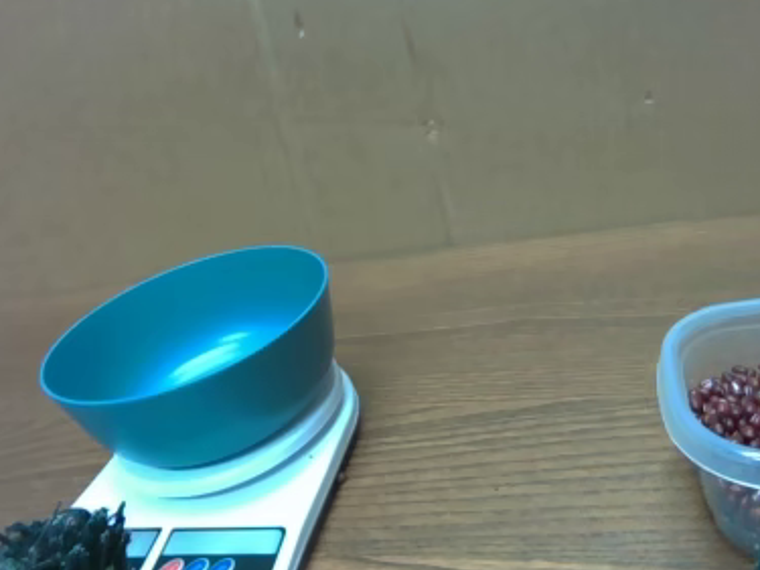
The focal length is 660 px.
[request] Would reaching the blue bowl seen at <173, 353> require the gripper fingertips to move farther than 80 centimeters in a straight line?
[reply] no
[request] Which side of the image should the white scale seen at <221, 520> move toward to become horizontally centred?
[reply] right
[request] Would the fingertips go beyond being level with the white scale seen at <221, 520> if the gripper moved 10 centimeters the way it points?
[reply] no
